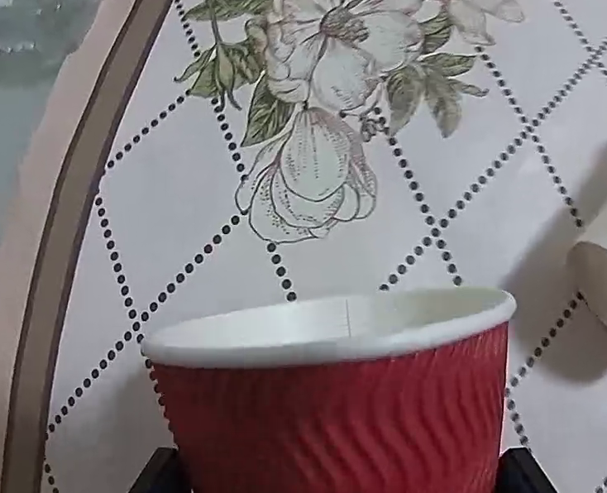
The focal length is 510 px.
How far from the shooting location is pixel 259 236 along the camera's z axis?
0.609 ft

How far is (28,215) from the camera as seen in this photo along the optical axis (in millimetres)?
195

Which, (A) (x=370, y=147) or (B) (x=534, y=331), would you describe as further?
(A) (x=370, y=147)

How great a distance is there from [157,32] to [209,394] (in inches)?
7.55

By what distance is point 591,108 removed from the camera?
194 millimetres

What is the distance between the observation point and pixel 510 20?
20.9 centimetres

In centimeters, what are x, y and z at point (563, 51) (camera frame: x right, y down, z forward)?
(11.8, -9.5, 20.3)

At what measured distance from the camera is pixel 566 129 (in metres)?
0.192

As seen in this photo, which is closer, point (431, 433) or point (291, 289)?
point (431, 433)

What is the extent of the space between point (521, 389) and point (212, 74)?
17.6cm

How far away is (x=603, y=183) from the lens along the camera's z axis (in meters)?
0.184

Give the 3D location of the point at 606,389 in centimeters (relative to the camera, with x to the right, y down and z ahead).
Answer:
(11.5, 5.1, 16.2)

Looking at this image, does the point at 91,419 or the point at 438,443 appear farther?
the point at 91,419

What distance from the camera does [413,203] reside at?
7.31 inches

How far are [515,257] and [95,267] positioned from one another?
0.525 ft

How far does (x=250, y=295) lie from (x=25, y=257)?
99 mm

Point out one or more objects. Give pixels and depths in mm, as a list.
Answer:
- floral tablecloth [188,220]: 189 mm

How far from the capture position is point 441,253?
0.180m
